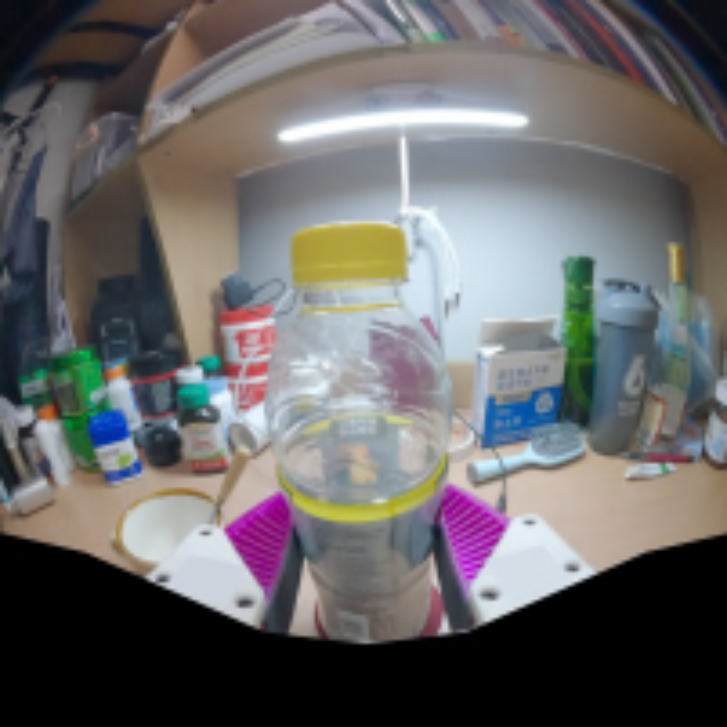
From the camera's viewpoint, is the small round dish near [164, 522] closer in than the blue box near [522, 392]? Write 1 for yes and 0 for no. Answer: 1
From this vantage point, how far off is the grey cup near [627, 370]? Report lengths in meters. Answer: 0.281
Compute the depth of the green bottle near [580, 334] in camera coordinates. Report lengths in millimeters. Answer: 371
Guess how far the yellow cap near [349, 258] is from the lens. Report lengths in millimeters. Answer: 78
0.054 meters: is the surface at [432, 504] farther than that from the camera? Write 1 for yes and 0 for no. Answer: 1
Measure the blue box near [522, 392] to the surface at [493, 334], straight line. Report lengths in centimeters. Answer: 8.6
